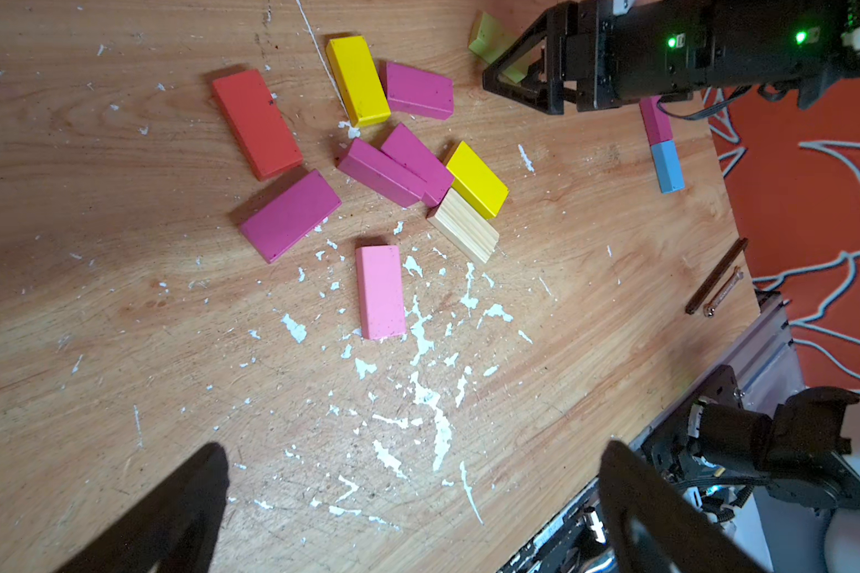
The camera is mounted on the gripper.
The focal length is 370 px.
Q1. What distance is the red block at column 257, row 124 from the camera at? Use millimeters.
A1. 232 mm.

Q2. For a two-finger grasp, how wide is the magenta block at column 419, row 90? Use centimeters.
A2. 3 cm.

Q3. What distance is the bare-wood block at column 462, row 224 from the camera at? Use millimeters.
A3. 295 mm.

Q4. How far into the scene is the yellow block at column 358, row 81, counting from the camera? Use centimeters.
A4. 27 cm.

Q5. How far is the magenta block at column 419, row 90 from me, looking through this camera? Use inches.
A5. 11 in.

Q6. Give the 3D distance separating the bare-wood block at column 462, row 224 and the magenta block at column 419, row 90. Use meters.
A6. 0.10 m.

